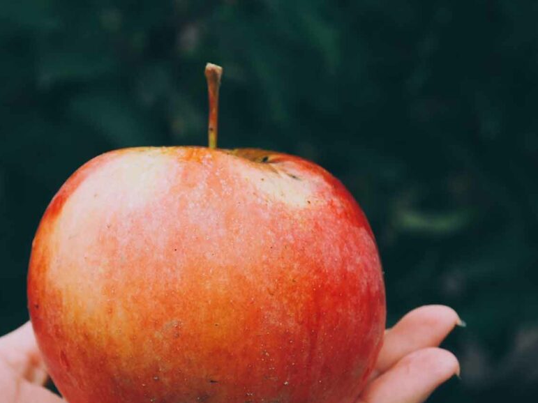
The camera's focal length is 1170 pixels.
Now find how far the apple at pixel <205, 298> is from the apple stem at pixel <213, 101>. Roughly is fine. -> 60 millimetres
